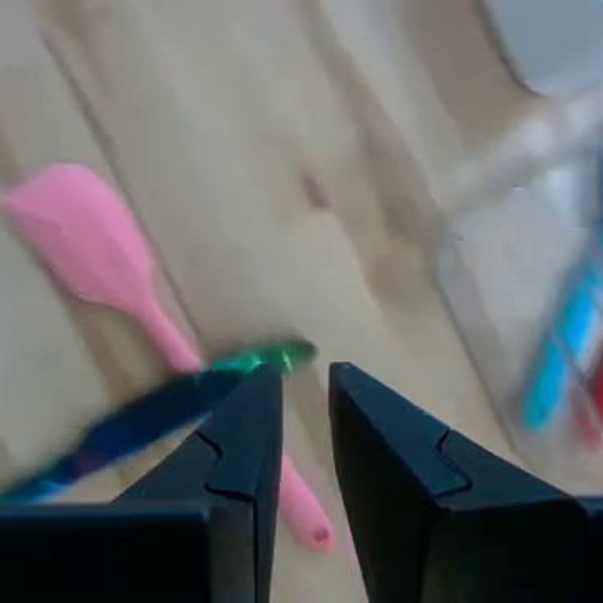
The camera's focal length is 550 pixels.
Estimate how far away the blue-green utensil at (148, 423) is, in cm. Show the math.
Actual size ≈ 1.9 cm
Endpoints: (135, 398), (157, 440)
Size in pixels = √((157 − 135)² + (440 − 398)²) = 47 px
Distance from the camera = focal length × actual size ÷ size in pixels = 550 × 1.9 ÷ 47 = 22.2 cm
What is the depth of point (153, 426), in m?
0.224
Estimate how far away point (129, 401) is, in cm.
23.1
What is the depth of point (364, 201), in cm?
27.4
